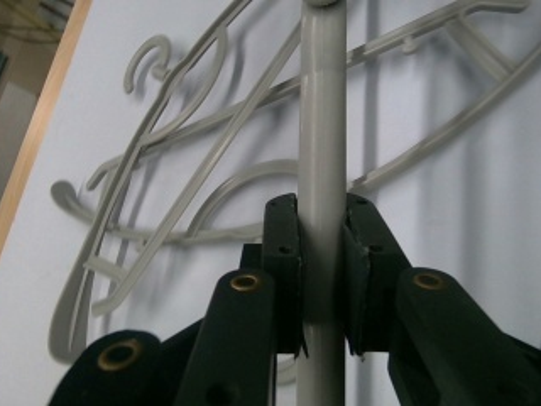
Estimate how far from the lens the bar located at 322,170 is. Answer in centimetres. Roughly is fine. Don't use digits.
ten centimetres
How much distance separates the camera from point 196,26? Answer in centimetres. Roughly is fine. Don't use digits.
thirty-five centimetres
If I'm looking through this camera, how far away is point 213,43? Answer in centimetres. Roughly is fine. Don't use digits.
thirty-three centimetres
